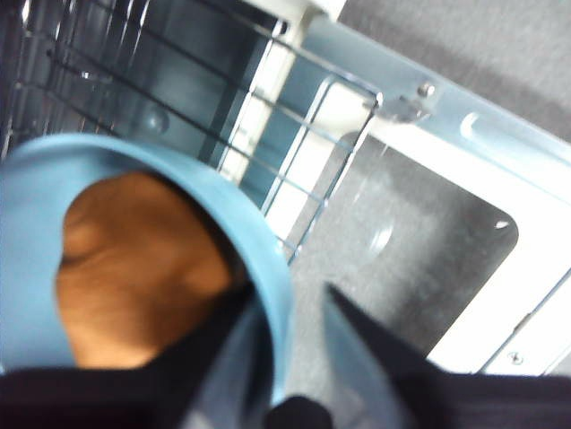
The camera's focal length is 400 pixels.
> When you look at this picture and think about how far things are from the camera, which would you say is nearer, point (x=324, y=246) or the blue bowl at (x=269, y=269)?
The blue bowl at (x=269, y=269) is nearer.
> Find the depth of point (x=30, y=103).
0.253 metres.
> quick q: point (x=441, y=236) farther from cam than point (x=525, y=87)? Yes or no?
yes
> Report the point-to-point distance between the blue bowl at (x=269, y=269) and point (x=30, y=103).
Roughly 0.223 metres in a straight line.
> Would you say point (x=526, y=134) lies more than 0.5 metres from where the camera is? Yes or no?
no
